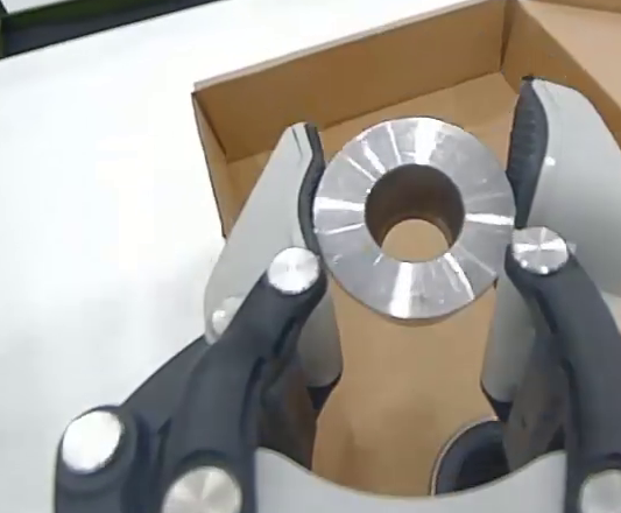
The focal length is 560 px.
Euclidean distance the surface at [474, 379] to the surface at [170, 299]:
0.17 meters.
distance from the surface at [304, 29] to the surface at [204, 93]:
0.15 meters.
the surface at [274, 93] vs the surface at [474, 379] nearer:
The surface at [474, 379].
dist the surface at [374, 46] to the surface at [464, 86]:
0.08 meters.
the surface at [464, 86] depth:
0.37 meters.
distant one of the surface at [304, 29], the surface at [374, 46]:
The surface at [304, 29].
